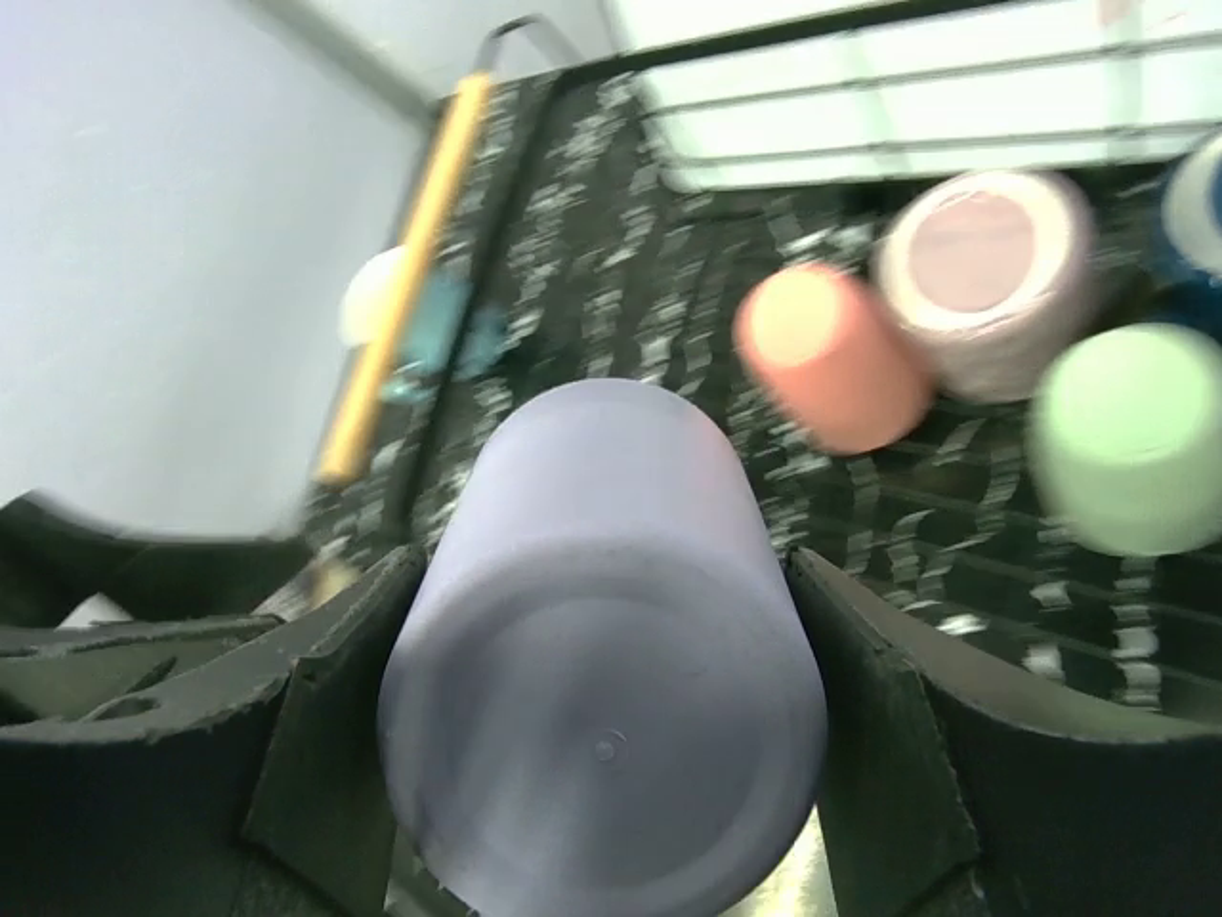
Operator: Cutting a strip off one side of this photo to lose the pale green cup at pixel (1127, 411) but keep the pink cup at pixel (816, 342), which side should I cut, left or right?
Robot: right
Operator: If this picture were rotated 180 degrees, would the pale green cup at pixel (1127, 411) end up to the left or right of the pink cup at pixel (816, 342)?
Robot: left
